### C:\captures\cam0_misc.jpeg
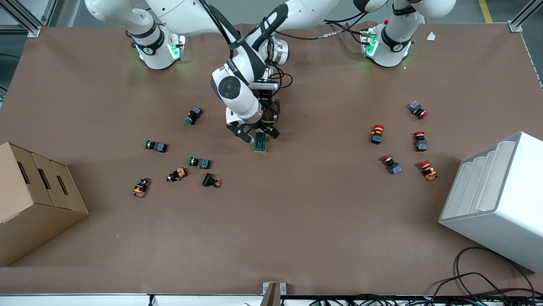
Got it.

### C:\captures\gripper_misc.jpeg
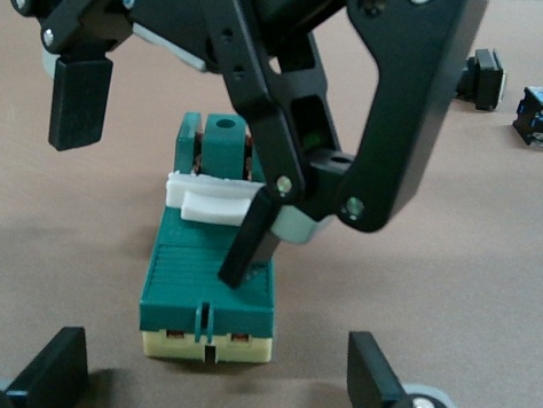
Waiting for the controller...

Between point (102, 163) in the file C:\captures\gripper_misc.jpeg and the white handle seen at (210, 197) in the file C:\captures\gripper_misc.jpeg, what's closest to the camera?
the white handle seen at (210, 197) in the file C:\captures\gripper_misc.jpeg
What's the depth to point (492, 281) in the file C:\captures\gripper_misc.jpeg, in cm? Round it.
20 cm
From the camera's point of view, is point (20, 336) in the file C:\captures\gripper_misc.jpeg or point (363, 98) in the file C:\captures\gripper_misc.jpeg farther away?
point (363, 98) in the file C:\captures\gripper_misc.jpeg
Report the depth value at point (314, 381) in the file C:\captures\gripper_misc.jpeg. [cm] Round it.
15 cm
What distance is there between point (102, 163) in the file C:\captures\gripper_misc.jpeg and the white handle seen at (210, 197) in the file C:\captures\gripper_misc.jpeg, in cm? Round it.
12 cm
